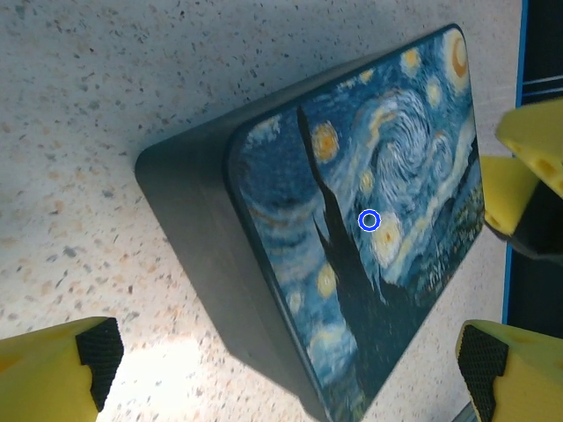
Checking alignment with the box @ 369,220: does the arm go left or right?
right
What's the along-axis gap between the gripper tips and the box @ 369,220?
It's 2.0in.
